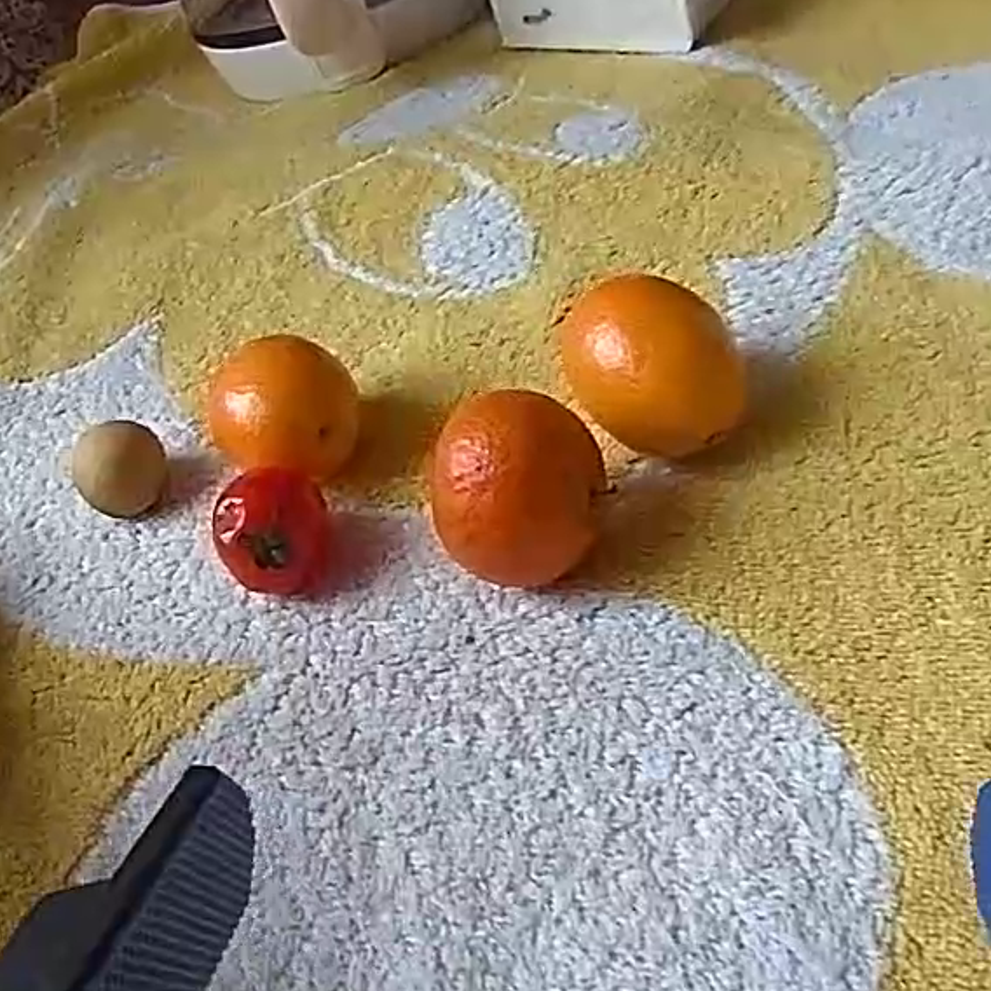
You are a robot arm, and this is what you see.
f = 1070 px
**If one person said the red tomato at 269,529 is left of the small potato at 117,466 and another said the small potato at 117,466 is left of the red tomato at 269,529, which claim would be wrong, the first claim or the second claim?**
The first claim

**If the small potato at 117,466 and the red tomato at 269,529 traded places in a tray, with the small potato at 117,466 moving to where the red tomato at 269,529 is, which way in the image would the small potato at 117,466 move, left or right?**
Right

